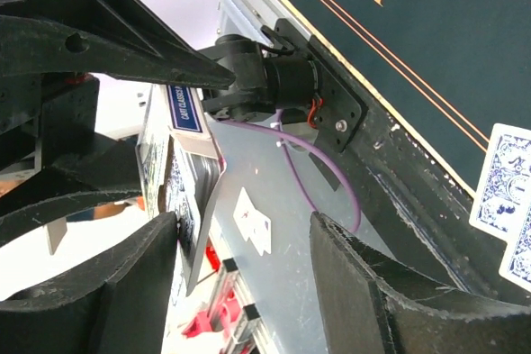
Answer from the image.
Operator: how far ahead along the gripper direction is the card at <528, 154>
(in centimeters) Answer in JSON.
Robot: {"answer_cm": 11.8}
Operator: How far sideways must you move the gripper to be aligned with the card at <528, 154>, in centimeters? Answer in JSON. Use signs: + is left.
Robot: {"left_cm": -20.7}
